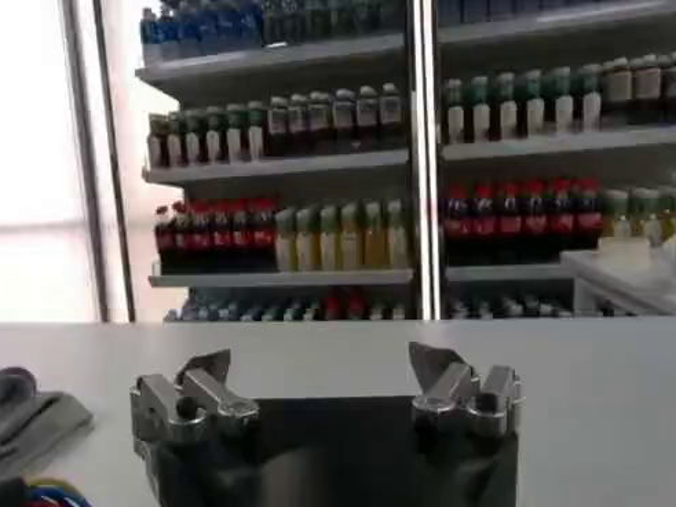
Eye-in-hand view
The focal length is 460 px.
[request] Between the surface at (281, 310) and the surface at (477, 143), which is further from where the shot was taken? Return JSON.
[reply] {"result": "surface at (281, 310)"}
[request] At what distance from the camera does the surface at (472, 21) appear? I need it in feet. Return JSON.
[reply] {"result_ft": 4.6}
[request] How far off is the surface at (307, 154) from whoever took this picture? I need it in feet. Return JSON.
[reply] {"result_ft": 4.9}
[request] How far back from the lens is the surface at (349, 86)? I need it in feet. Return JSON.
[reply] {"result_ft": 5.5}
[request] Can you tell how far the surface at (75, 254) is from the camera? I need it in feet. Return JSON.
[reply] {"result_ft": 7.5}
